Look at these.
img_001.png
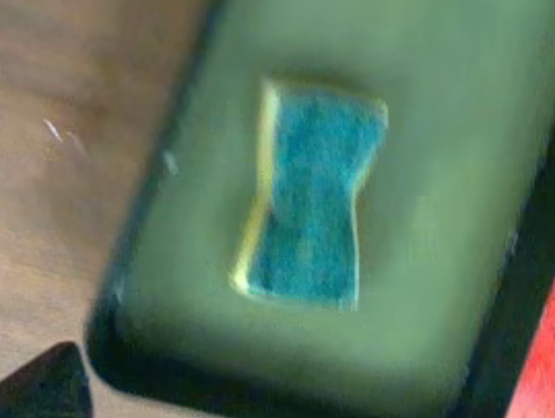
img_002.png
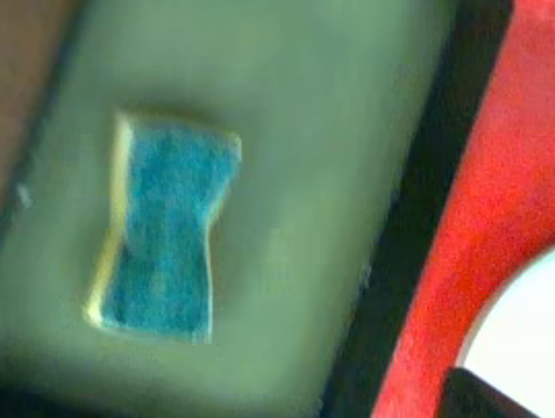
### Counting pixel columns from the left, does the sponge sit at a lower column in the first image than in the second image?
no

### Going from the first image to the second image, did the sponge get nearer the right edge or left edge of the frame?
left edge

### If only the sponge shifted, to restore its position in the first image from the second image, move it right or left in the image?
right

